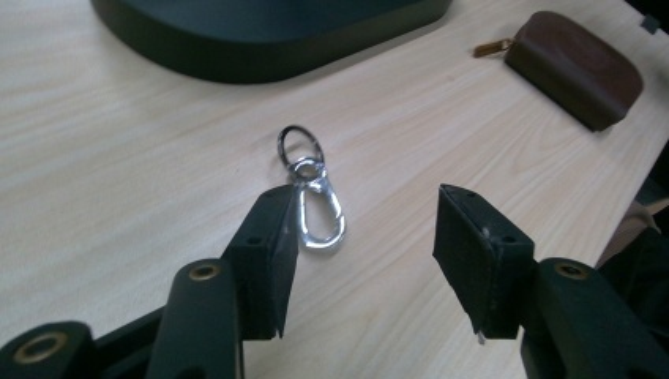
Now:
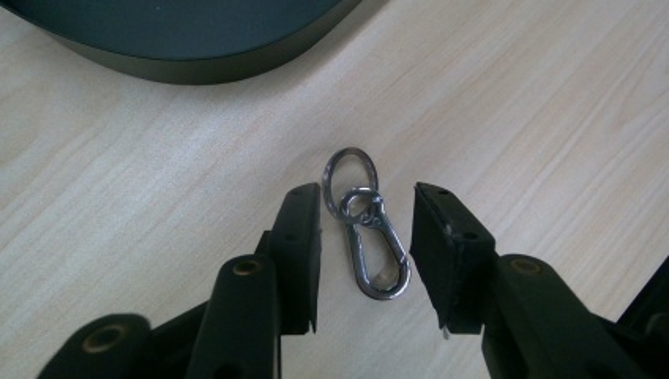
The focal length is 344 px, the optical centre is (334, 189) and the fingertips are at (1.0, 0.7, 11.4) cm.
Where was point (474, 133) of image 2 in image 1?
[401, 153]
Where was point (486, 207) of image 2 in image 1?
[415, 206]
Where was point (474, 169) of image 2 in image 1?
[402, 176]
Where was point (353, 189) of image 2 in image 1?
[303, 162]
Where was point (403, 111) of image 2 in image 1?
[347, 127]
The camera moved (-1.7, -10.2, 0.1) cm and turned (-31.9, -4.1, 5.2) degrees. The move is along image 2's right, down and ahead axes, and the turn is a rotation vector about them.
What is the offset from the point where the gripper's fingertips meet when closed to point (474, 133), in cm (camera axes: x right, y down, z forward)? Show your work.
Match in image 1: (401, 153)
Lens distortion: small
Without the rotation = (401, 153) rotated by (31.9, 4.1, -5.2) degrees = (434, -92)
Shift in y = -92 - 133 = -225 px
Pixels from centre = -92 - 189 = -281 px
Depth = (focal length * move down - pixels from centre * move ahead) / shift = (344 * (-10.2) - (-281) * 0.1) / (-225) = (-3508.8 - (-28.1)) / (-225) = -3480.7 / (-225) = 15.5 cm
Right of the camera = (x - centre x) * depth / focal length = (474 - 334) * 15.5 / 344 = 6.3 cm
Down from the camera = (y - centre y) * depth / focal length = (133 - 189) * 15.5 / 344 = -2.5 cm
Offset = (right, down, depth) - fingertips = (6.3, -2.5, 15.5) - (1.0, 0.7, 11.4) = (5.3, -3.2, 4.1) cm
If I closed now, would that point be between the fingertips? no
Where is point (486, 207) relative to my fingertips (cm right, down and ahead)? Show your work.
Match in image 1: (415, 206)
Lens distortion: small
Without the rotation = (415, 206) rotated by (31.9, 4.1, -5.2) degrees = (448, -15)
Shift in y = -15 - 207 = -222 px
Pixels from centre = -15 - 189 = -204 px
Depth = (focal length * move down - pixels from centre * move ahead) / shift = (344 * (-10.2) - (-204) * 0.1) / (-222) = (-3508.8 - (-20.4)) / (-222) = -3488.4 / (-222) = 15.7 cm
Right of the camera = (x - centre x) * depth / focal length = (486 - 334) * 15.7 / 344 = 6.9 cm
Down from the camera = (y - centre y) * depth / focal length = (207 - 189) * 15.7 / 344 = 0.8 cm
Offset = (right, down, depth) - fingertips = (6.9, 0.8, 15.7) - (1.0, 0.7, 11.4) = (5.9, 0.1, 4.3) cm
If I closed now, would that point be between the fingertips? no
